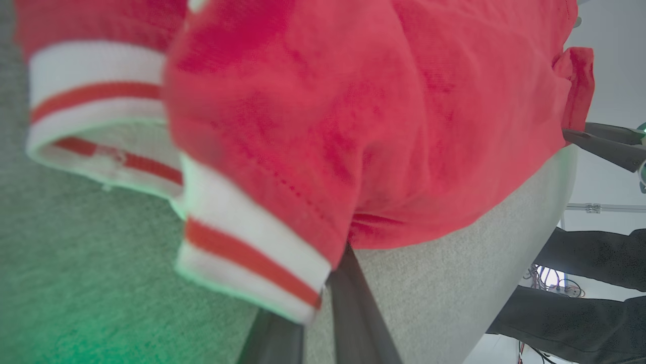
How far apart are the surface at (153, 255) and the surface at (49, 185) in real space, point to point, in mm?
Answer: 31
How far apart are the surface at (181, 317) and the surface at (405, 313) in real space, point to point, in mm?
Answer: 127
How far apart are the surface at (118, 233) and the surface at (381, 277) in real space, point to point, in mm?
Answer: 120
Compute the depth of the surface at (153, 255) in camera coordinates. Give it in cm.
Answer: 7.3
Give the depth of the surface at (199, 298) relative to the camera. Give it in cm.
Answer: 8.1
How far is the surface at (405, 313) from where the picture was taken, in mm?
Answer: 149
